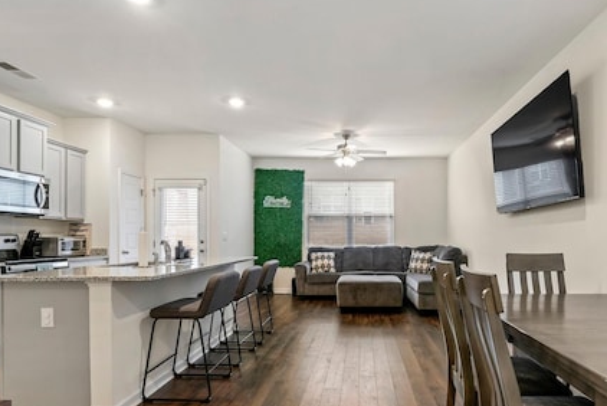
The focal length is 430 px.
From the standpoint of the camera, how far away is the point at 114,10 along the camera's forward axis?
319cm

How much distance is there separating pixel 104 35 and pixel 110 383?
2.54 m

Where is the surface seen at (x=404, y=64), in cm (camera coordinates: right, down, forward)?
(90, -121, 377)

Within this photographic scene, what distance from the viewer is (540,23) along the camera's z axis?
299 cm

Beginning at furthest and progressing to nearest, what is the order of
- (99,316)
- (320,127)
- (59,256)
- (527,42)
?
(320,127) > (59,256) > (527,42) > (99,316)

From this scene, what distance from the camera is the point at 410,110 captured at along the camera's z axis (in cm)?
508

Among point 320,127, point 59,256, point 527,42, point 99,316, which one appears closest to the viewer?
point 99,316

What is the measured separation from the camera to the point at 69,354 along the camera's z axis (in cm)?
280

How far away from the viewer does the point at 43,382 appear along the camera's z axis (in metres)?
2.83

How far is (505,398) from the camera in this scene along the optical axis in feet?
4.07

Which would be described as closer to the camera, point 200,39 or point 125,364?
point 125,364

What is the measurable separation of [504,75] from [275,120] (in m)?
2.89

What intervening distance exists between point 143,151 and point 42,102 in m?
1.59

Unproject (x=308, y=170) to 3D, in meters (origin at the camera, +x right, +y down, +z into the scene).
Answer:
(0.14, -0.60, 8.40)

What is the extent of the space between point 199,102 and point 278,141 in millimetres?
2006

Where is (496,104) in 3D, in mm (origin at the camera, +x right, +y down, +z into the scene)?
(2235, -1127, 4774)

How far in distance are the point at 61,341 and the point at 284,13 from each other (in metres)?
2.59

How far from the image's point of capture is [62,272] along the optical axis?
3.03 meters

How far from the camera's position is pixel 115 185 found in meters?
6.15

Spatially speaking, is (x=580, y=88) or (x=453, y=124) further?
(x=453, y=124)

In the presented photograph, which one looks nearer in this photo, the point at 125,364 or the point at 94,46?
the point at 125,364

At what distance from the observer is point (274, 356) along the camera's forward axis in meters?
3.99

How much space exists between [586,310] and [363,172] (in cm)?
657
